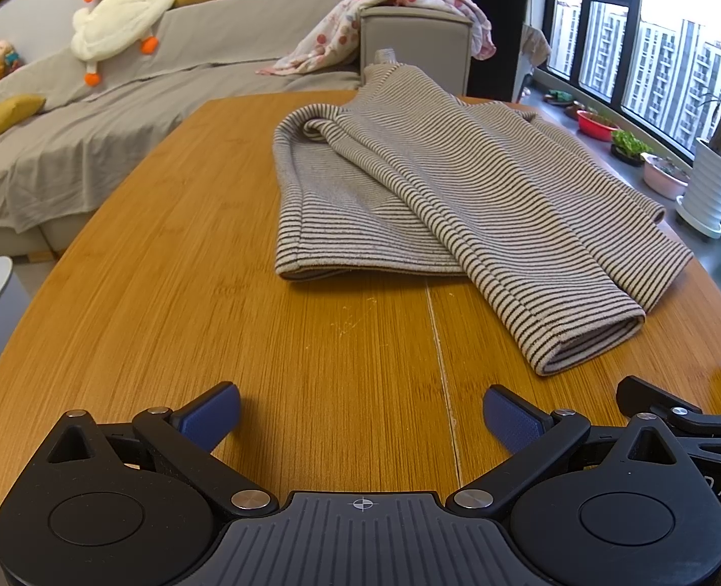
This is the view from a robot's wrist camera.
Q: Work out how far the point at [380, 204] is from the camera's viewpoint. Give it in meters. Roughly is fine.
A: 0.24 meters
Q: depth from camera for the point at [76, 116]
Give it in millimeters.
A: 861 millimeters
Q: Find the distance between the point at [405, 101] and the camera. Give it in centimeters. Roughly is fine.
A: 33 centimeters
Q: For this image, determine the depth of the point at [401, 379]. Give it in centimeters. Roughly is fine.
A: 16 centimeters
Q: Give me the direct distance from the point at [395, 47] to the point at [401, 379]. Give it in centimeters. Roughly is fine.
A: 78 centimeters
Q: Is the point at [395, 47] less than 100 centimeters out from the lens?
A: yes
